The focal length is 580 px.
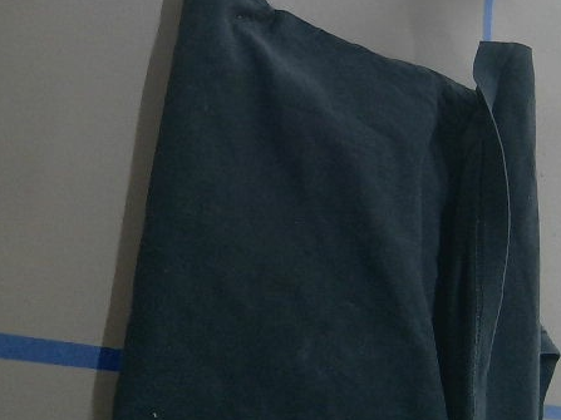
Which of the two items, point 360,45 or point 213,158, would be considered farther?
point 360,45

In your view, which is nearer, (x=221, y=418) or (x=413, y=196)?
(x=221, y=418)

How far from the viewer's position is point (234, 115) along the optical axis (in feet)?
1.05

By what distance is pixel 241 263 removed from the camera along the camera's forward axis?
1.039 ft

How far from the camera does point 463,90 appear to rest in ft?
1.44

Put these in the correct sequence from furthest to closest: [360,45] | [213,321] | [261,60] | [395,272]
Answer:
[360,45]
[395,272]
[261,60]
[213,321]

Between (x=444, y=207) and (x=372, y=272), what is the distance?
0.287ft

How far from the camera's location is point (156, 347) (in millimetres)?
277

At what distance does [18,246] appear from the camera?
261 millimetres

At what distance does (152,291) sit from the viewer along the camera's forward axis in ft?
0.93

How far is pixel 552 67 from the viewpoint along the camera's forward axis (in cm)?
51.9

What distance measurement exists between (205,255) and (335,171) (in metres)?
0.10

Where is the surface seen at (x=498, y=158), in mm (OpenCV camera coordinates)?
(148, -35, 390)

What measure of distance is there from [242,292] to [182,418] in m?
0.07

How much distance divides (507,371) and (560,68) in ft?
0.96

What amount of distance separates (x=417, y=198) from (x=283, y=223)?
0.11 metres

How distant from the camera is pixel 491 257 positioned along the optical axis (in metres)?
0.39

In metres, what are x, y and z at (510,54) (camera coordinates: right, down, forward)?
(0.163, -0.110, 0.404)

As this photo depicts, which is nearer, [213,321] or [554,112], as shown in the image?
[213,321]

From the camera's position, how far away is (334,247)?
1.143 feet

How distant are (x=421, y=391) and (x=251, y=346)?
0.387ft

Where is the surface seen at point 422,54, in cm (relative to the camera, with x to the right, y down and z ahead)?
(10.6, -11.6, 42.7)

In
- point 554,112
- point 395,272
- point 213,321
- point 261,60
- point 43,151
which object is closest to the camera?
point 43,151
